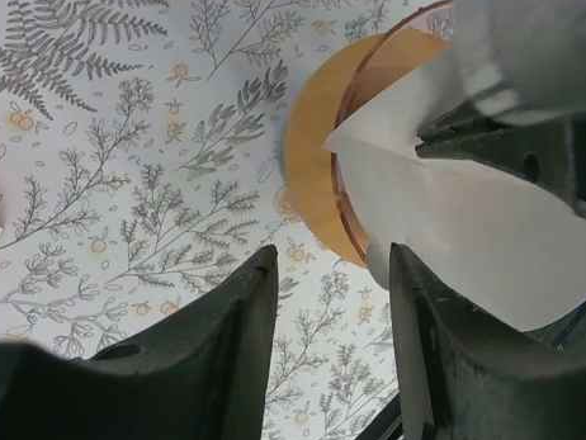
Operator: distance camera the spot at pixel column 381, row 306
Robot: Somewhere near 402 millimeters.
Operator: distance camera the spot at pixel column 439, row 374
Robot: Somewhere near 77 millimeters.
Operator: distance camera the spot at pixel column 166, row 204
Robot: Somewhere near 362 millimeters.
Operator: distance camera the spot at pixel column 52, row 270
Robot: Somewhere near 355 millimeters.
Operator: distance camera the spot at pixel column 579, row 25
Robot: Somewhere near 33 millimeters.
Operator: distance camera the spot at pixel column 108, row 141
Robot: Somewhere near 350 millimeters.
